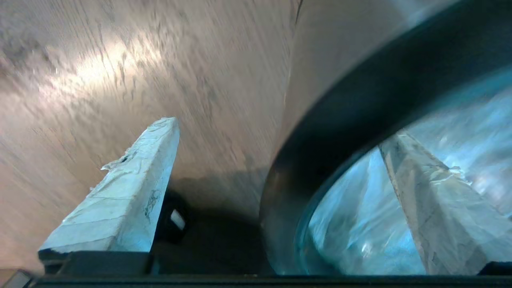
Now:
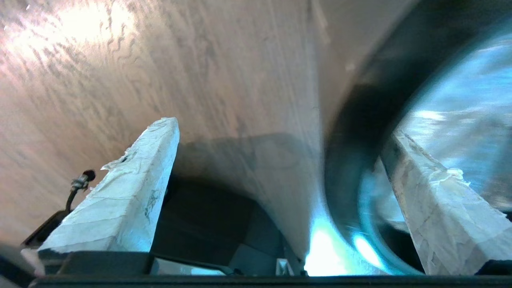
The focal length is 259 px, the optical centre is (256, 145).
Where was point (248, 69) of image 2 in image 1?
[248, 108]
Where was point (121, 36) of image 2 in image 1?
[133, 88]
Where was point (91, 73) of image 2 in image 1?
[111, 121]
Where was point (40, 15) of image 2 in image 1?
[67, 77]
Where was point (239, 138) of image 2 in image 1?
[248, 170]
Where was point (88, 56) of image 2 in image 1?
[107, 107]
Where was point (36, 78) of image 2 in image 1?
[66, 129]
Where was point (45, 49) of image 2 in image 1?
[71, 104]
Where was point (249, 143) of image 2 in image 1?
[258, 174]
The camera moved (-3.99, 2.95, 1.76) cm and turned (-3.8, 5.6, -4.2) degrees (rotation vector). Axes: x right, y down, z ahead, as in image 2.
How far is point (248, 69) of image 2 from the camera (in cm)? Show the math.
Match in image 1: (248, 108)
Lens distortion: small
With the camera's turn undone = (248, 108) rotated by (3.8, -5.6, 4.2) degrees = (226, 89)
Shift in x = 226 − 248 = -22 px
Pixels from centre = 226 − 256 = -30 px
Depth = (focal length × move right − pixels from centre × move ahead) ÷ shift = (259 × (-3.99) − (-30) × 1.76) ÷ (-22) = (-1033.41 − (-52.8)) ÷ (-22) = -980.61 ÷ (-22) = 44.6 cm
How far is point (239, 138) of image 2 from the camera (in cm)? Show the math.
Match in image 1: (248, 170)
Lens distortion: small
With the camera's turn undone = (248, 170) rotated by (3.8, -5.6, 4.2) degrees = (221, 151)
Shift in x = 221 − 239 = -18 px
Pixels from centre = 221 − 256 = -35 px
Depth = (focal length × move right − pixels from centre × move ahead) ÷ shift = (259 × (-3.99) − (-35) × 1.76) ÷ (-18) = (-1033.41 − (-61.6)) ÷ (-18) = -971.81 ÷ (-18) = 54.0 cm
